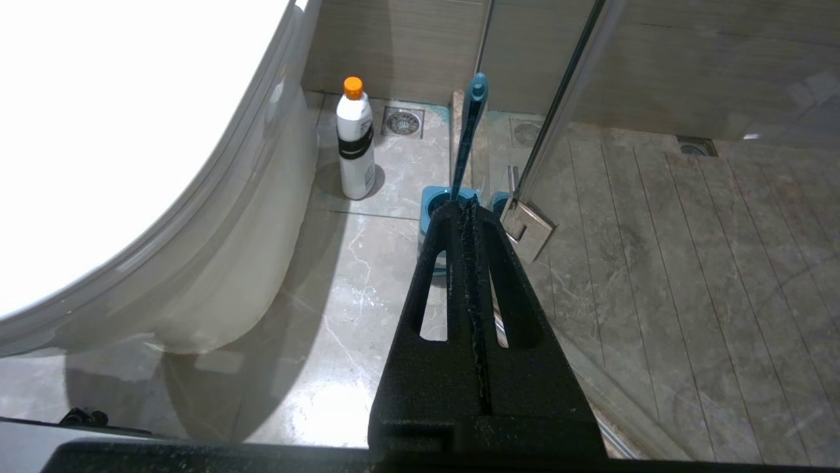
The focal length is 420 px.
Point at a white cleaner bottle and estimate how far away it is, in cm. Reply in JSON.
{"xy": [355, 148], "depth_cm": 78.2}
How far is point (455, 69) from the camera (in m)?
1.016
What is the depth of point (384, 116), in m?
1.050
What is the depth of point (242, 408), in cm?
69.2
